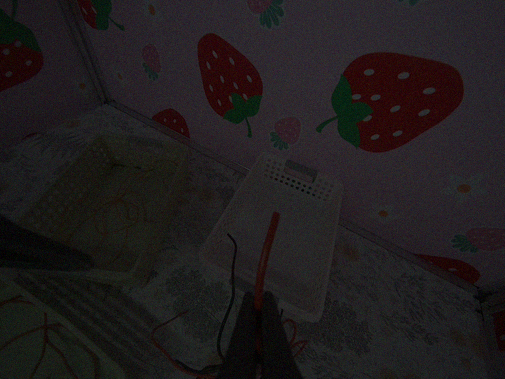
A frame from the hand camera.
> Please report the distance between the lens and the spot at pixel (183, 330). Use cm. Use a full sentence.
The camera sees the spot at pixel (183, 330) at a depth of 35.3 cm.
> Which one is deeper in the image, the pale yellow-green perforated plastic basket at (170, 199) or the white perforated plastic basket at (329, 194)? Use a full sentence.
Comparing the pale yellow-green perforated plastic basket at (170, 199) and the white perforated plastic basket at (329, 194), the more distant object is the white perforated plastic basket.
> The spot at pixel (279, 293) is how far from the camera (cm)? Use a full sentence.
The spot at pixel (279, 293) appears at a camera distance of 40.0 cm.
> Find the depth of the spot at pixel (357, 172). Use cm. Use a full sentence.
The depth of the spot at pixel (357, 172) is 45.5 cm.
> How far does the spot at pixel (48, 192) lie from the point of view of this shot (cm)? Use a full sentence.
Along the camera's viewing axis, the spot at pixel (48, 192) is 39.1 cm out.
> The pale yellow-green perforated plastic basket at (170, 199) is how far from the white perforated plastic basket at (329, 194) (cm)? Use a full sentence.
The segment joining the white perforated plastic basket at (329, 194) and the pale yellow-green perforated plastic basket at (170, 199) has a length of 35.9 cm.
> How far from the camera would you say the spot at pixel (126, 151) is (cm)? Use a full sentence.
Looking through the camera, the spot at pixel (126, 151) is about 52.0 cm away.
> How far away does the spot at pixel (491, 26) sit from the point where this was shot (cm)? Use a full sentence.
The range from the camera to the spot at pixel (491, 26) is 24.8 cm.
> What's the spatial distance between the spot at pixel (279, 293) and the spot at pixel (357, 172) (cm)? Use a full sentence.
The estimated distance from the spot at pixel (357, 172) to the spot at pixel (279, 293) is 28.6 cm.
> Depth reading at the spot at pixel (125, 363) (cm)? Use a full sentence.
Looking through the camera, the spot at pixel (125, 363) is about 32.2 cm away.
